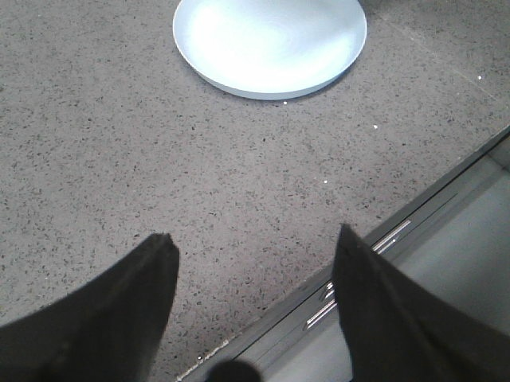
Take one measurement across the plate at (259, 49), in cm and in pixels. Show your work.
Physical size ~ 16.6 cm
Edge pixels: (178, 50), (361, 50)
Size in the image = 361 - 178 = 183 px
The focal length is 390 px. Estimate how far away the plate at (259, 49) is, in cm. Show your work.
Distance from the camera = focal length * physical size / size in the image = 390 * 16.6 / 183 = 35.4 cm
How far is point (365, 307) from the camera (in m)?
0.097
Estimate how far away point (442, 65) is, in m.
0.371
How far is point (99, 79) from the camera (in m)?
0.363
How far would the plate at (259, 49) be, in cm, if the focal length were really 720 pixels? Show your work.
Distance from the camera = focal length * physical size / size in the image = 720 * 16.6 / 183 = 65.3 cm
